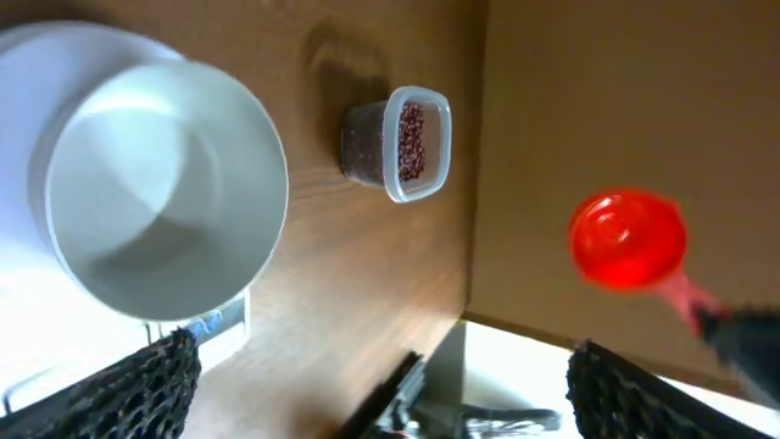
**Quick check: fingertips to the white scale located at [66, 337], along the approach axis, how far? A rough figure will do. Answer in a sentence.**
In the gripper's forward direction, the gap from the tips to the white scale measures 8 centimetres.

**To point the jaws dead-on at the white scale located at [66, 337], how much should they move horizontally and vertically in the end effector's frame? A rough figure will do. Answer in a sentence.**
The alignment correction needed for the white scale located at [66, 337] in the end effector's frame is 16 centimetres to the left and 7 centimetres down.

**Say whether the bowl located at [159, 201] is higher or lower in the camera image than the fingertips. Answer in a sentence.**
The bowl located at [159, 201] is higher in the camera image.

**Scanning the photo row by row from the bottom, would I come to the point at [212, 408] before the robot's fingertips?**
Yes.

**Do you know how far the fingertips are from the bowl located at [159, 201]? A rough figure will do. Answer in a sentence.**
The gap between the jaw tips and the bowl located at [159, 201] is about 18 centimetres.

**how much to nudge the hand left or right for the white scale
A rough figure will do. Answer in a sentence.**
The lateral shift required before the jaws line up with the white scale is 16 centimetres to the left.

